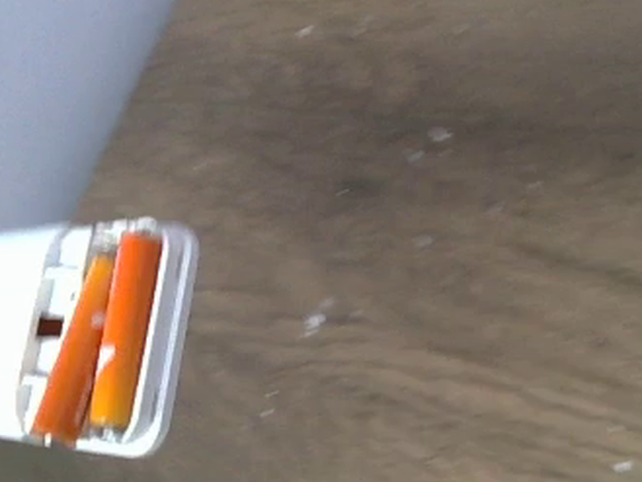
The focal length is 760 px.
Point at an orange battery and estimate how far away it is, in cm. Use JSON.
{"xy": [137, 260], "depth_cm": 17.2}
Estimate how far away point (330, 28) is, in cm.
57.6
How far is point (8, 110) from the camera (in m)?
0.721
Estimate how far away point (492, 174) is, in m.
0.435
